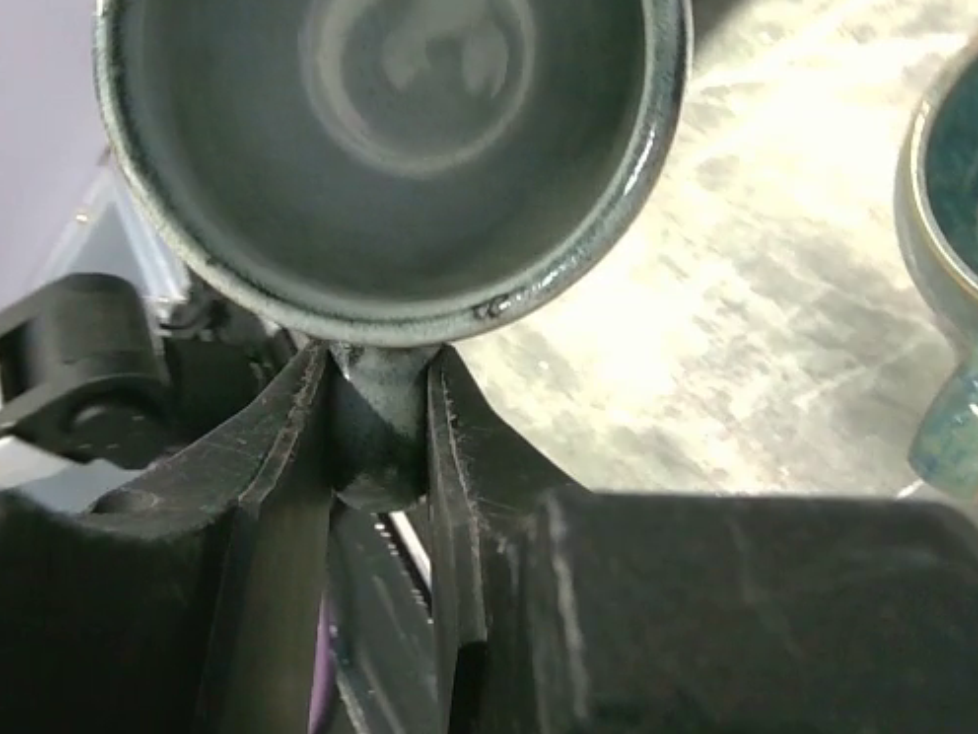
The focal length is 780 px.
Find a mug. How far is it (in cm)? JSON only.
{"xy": [959, 174], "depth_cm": 23.7}
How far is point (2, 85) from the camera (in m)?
0.578
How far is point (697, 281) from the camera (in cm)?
31.3
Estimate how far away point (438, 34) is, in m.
0.129
